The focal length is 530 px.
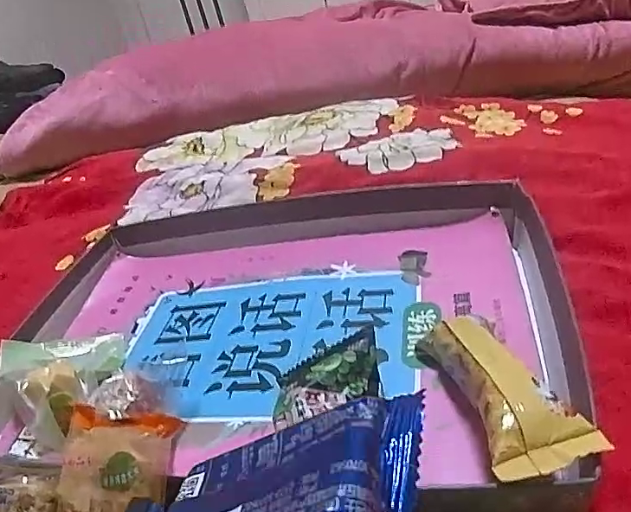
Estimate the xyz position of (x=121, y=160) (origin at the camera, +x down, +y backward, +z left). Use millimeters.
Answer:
(-130, -642, 241)

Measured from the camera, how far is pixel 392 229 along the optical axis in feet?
1.151

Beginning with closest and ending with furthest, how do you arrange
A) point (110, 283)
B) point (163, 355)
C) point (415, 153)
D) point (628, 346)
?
point (628, 346) < point (163, 355) < point (110, 283) < point (415, 153)

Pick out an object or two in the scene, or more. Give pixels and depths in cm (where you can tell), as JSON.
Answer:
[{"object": "pale green-and-clear packet", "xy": [60, 374]}, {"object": "yellow bar", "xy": [510, 408], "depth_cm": 15.7}, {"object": "green patterned packet", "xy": [337, 374], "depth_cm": 20.3}, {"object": "shallow grey box", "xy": [544, 252], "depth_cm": 25.8}]

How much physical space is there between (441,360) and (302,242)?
165mm

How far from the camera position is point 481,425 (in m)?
0.199

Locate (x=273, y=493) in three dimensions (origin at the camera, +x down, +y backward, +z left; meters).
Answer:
(0.044, -0.092, 0.007)

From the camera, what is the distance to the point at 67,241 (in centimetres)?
45.6

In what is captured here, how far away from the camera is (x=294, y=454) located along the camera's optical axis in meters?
0.101

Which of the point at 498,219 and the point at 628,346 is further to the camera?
the point at 498,219

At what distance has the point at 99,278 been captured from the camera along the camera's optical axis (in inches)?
14.60

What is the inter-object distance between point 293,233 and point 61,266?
0.215m

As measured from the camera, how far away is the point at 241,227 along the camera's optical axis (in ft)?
1.242

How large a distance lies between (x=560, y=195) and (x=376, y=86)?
36.3 cm

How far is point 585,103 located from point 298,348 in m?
0.425

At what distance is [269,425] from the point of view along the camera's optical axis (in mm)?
222

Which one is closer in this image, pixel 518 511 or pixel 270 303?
pixel 518 511

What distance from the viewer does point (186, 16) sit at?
313.9cm
